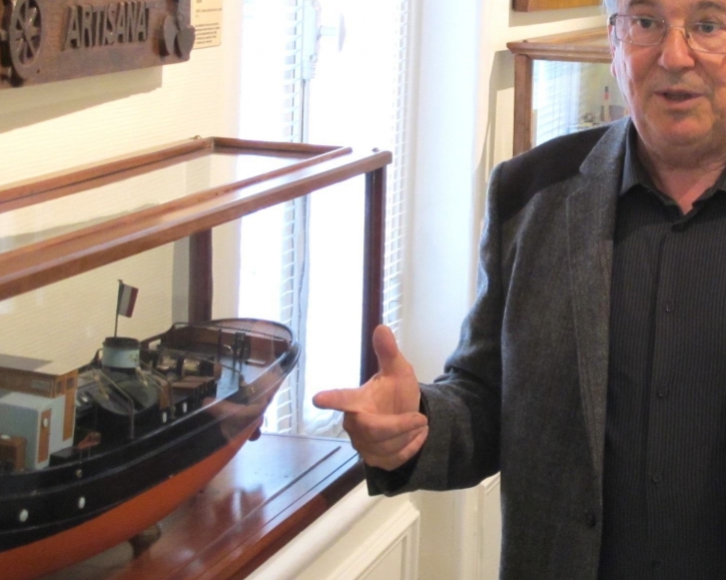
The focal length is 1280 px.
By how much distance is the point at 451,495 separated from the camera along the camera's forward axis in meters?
3.07

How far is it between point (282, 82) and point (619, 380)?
110cm

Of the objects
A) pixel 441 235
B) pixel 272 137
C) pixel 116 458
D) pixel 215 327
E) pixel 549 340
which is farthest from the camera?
pixel 441 235

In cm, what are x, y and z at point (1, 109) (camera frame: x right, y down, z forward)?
(-38, -19, 136)

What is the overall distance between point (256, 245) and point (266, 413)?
20 cm

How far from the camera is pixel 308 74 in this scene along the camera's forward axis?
8.16 ft

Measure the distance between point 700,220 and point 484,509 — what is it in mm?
1713

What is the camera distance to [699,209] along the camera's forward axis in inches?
63.3

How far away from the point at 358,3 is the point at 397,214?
1.66 ft

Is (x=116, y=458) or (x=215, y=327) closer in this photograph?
(x=116, y=458)

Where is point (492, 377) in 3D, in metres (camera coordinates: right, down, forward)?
(0.18, 0.12, 1.78)

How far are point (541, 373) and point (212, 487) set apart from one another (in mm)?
507

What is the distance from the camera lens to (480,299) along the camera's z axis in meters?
1.78

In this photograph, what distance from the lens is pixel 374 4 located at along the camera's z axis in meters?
2.76

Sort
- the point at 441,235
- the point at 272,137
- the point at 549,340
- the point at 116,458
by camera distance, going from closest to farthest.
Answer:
the point at 116,458, the point at 549,340, the point at 272,137, the point at 441,235

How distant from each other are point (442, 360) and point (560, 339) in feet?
4.60

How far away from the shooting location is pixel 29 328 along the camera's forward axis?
1008 millimetres

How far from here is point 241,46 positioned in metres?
1.96

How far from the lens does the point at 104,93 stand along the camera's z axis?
1547mm

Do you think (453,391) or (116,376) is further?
(453,391)

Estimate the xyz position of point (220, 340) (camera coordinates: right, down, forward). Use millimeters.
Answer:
(-152, 54, 1376)

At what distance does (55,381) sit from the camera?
1.07 meters

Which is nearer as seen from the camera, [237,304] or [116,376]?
[116,376]
